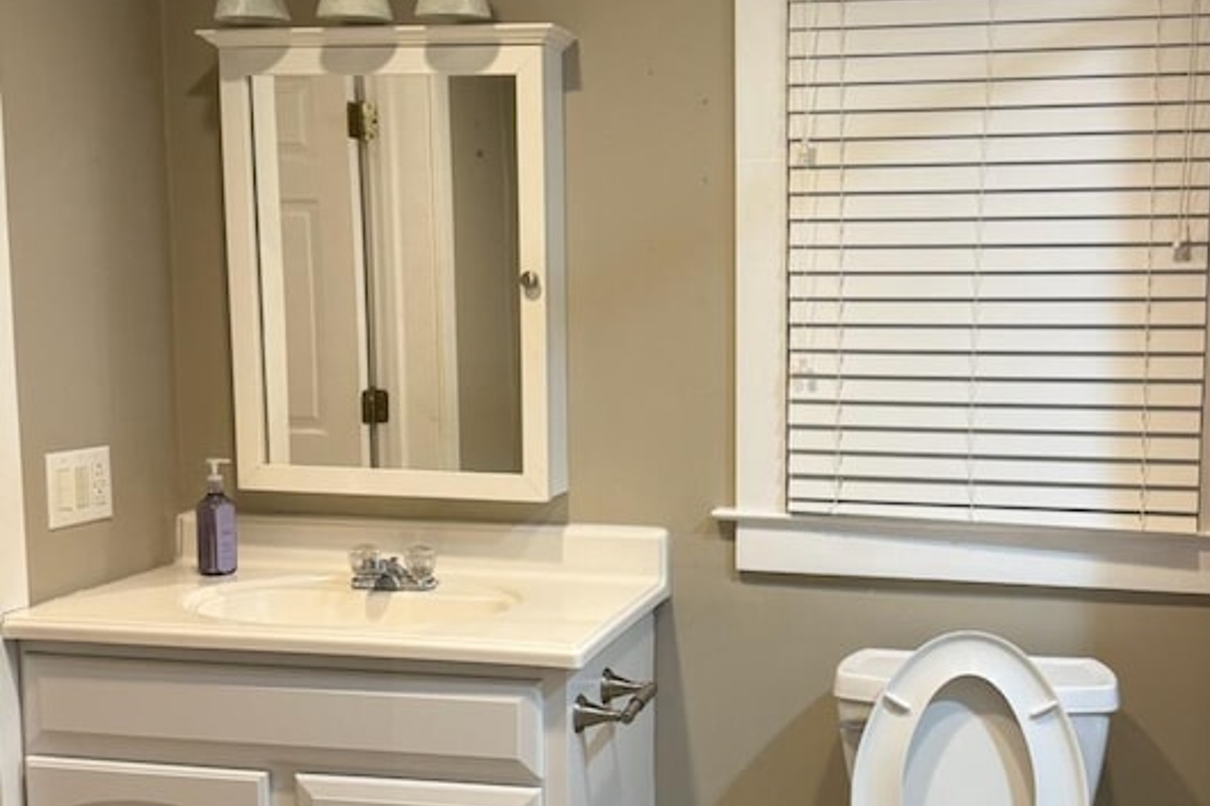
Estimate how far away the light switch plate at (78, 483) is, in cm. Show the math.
Opposite edges: (78, 448), (78, 526)
True size ≈ 13.1 cm
Size in pixels = 526 − 448 = 78 px
Focal length ≈ 1530 px
Depth = focal length × true size / size in pixels = 1530 × 13.1 / 78 = 257.0 cm
